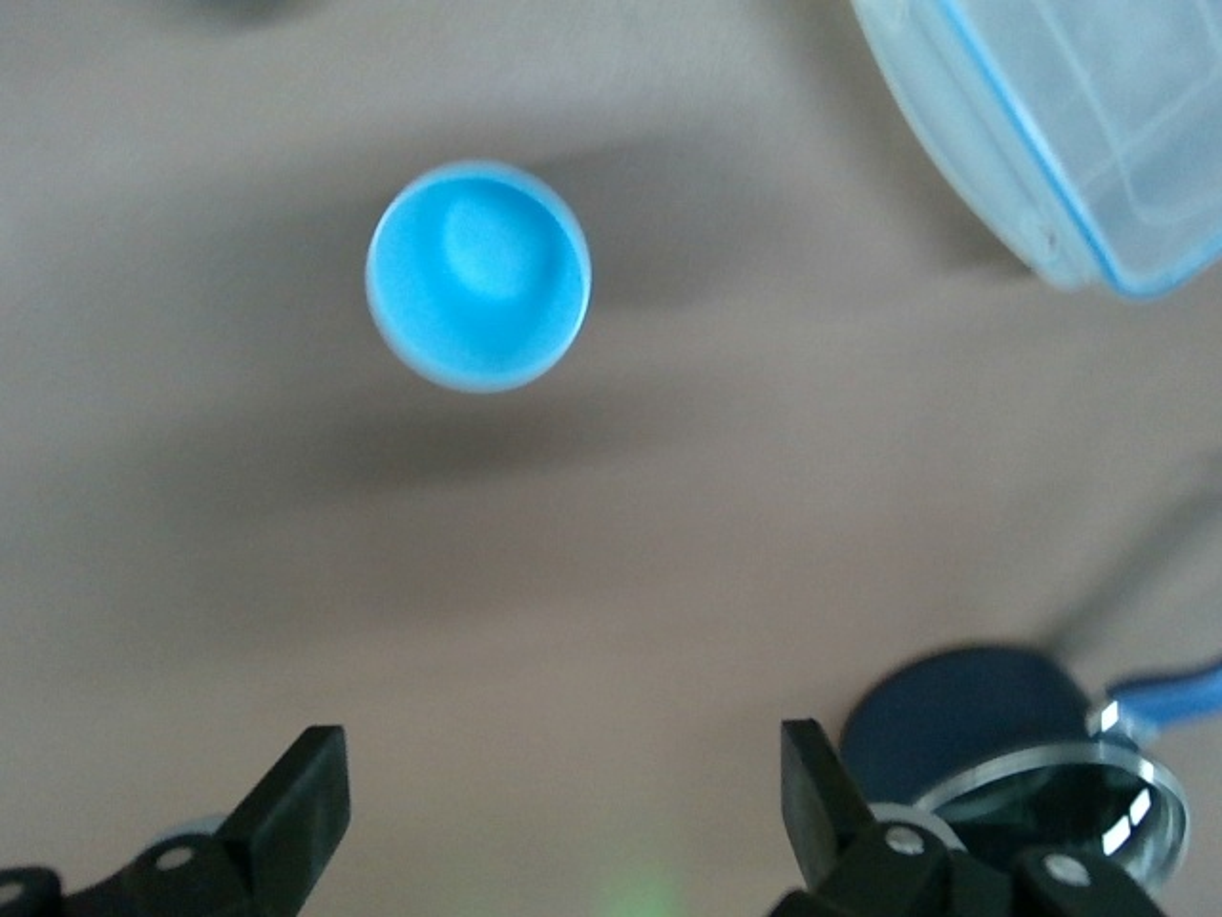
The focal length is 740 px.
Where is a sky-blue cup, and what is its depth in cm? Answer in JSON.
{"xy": [478, 268], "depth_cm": 32.9}
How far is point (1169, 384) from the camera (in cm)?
37.3
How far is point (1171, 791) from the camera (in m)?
0.382
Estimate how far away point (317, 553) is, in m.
0.401
